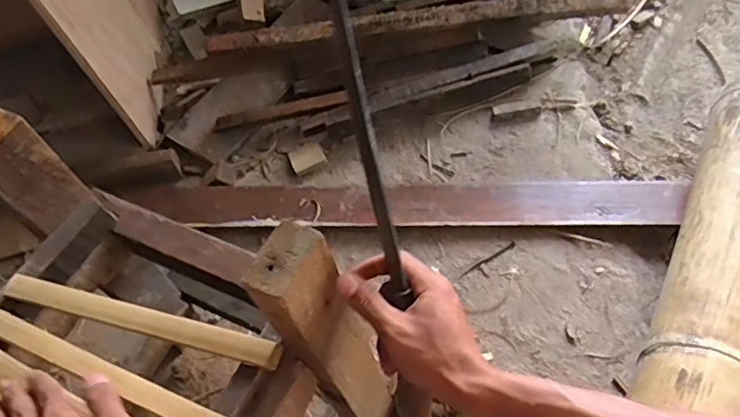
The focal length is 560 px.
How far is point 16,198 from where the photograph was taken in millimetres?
537

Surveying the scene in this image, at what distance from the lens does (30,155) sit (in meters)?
0.54

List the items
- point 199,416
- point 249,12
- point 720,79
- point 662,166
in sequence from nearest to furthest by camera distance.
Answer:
point 199,416 → point 662,166 → point 720,79 → point 249,12

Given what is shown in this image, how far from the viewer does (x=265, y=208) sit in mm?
942

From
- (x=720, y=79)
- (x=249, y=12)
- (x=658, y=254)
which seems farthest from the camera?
(x=249, y=12)

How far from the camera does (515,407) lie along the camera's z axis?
0.39m

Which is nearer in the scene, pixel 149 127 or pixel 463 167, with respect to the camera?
pixel 463 167

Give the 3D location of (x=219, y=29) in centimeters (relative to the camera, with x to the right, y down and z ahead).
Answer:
(-31.3, -37.4, 123.2)

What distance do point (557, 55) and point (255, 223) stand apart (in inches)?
24.20

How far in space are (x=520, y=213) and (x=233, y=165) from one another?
51.5 centimetres

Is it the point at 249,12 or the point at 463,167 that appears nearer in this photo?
the point at 463,167

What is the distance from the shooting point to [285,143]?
1031mm

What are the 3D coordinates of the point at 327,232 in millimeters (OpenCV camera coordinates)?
(-66, 39, 888)

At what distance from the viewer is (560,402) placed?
379 millimetres

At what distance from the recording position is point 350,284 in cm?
42.0

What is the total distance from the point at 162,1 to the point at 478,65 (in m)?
0.74

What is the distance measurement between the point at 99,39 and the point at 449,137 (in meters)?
0.59

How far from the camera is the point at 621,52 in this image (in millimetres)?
1052

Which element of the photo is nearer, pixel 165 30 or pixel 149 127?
pixel 149 127

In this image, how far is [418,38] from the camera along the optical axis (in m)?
1.06

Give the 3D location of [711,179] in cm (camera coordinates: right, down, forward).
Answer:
(45.6, -3.9, 72.8)

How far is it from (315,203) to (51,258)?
1.404 feet

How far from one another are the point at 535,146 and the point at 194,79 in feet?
2.20
